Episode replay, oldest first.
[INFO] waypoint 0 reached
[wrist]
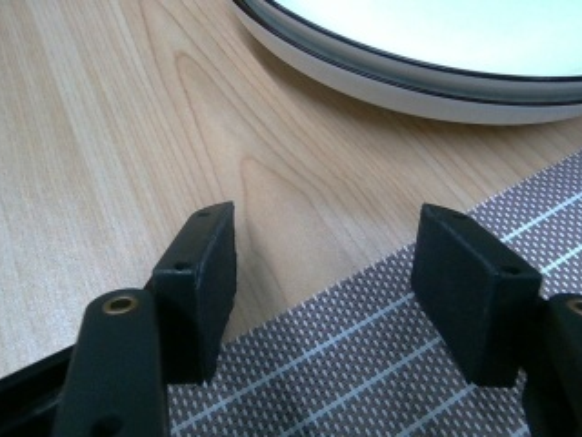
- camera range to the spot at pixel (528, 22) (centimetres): 15
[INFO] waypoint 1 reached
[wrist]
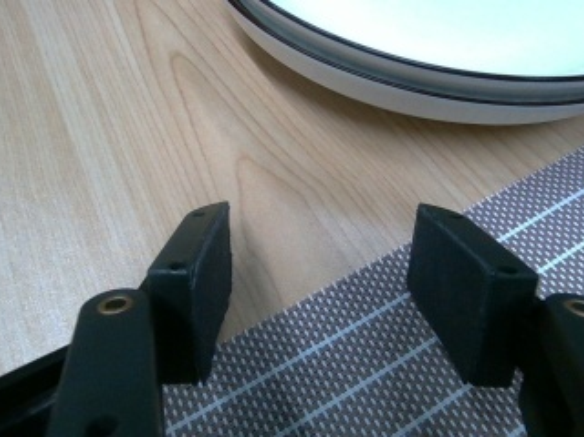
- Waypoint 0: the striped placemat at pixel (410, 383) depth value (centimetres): 10
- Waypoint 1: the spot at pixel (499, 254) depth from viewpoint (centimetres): 7
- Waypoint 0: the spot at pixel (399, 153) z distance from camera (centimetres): 13
